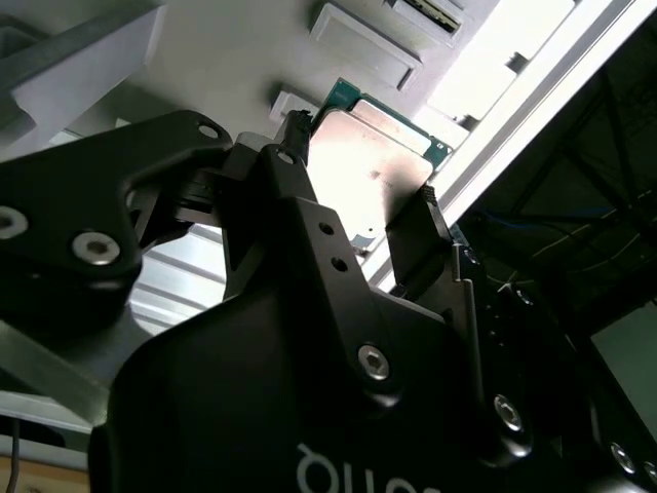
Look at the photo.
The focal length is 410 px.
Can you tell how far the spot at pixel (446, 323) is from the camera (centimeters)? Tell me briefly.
The z-distance from the camera to the spot at pixel (446, 323) is 10.1 centimeters.
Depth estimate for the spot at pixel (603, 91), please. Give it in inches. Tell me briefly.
The spot at pixel (603, 91) lies at roughly 38.0 inches from the camera.
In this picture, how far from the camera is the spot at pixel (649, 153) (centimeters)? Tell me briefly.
The camera is separated from the spot at pixel (649, 153) by 113.8 centimeters.
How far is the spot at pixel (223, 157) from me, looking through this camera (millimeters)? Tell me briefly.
The camera is separated from the spot at pixel (223, 157) by 108 millimeters.
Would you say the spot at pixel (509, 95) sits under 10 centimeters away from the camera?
No
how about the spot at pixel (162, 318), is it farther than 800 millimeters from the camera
No
